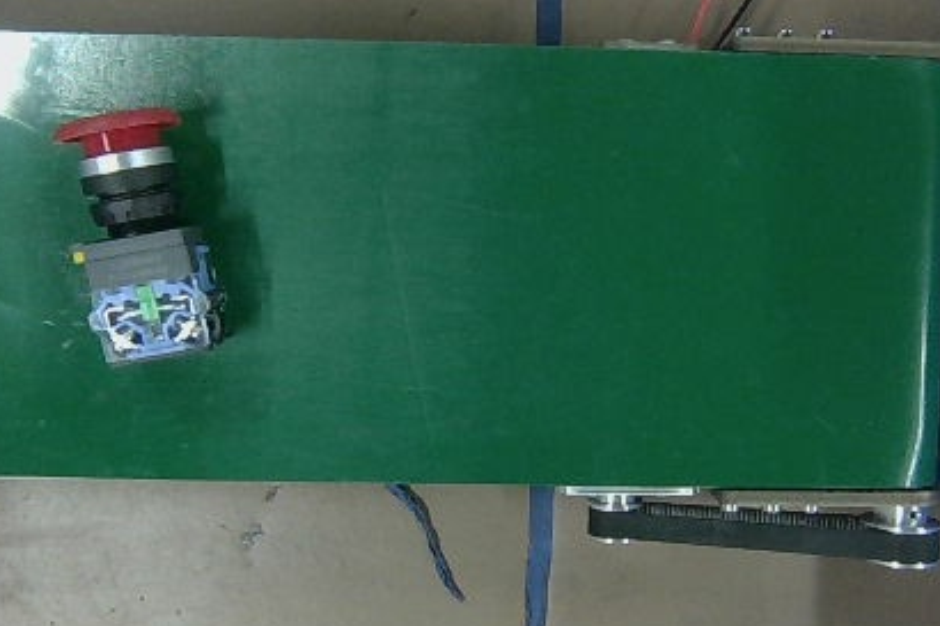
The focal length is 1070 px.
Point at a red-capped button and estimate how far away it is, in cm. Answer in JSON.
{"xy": [122, 131], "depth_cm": 34.0}
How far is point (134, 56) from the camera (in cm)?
35.5
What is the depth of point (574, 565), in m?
0.441
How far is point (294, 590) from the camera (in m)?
0.437
